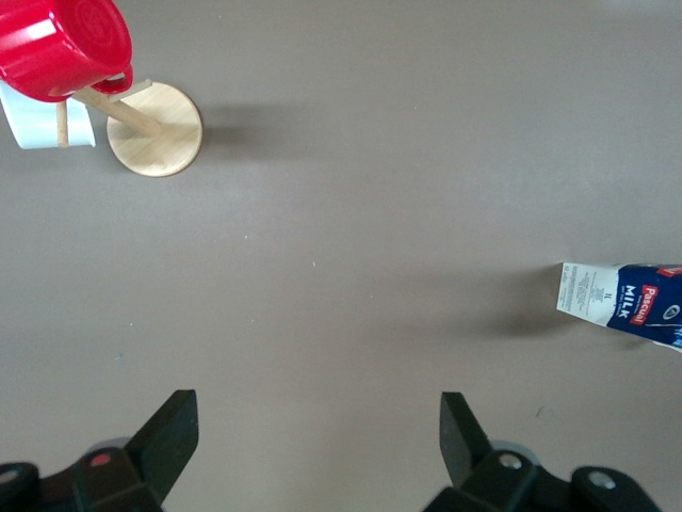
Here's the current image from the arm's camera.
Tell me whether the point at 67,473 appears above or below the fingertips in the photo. below
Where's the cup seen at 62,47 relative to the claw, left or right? left
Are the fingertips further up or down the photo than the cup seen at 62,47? down
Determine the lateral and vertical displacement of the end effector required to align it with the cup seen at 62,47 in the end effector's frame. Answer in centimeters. left by 17.7, up by 19.3
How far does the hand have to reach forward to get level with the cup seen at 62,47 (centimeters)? 12.5
